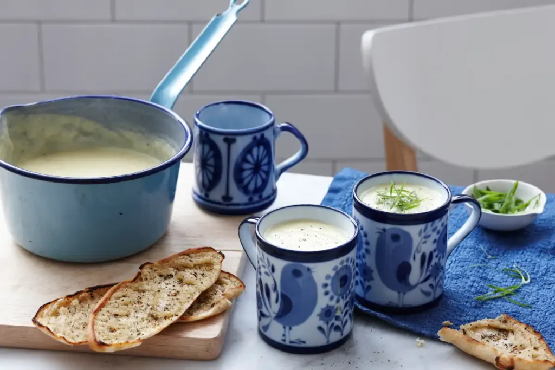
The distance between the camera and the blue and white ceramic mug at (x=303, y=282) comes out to 95.7 centimetres.
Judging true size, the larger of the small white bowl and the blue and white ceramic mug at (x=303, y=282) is the blue and white ceramic mug.
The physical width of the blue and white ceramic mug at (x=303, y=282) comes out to 8.4 centimetres.
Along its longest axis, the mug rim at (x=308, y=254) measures 8.2 centimetres.
